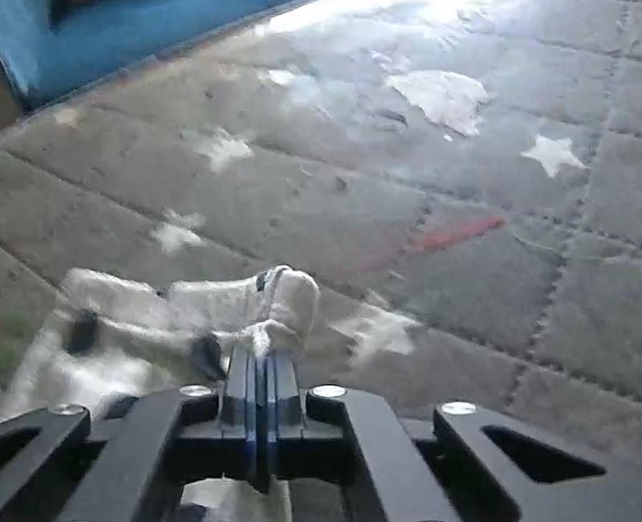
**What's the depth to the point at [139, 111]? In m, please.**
Depth: 0.318 m.

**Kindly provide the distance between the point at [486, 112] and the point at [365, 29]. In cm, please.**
Somewhere around 9.8 cm.

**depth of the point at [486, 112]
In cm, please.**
Roughly 24.6 cm from the viewpoint.

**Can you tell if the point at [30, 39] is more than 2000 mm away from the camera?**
no

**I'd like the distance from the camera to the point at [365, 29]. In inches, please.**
12.1 in, roughly.

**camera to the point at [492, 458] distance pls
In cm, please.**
7.4 cm or so.

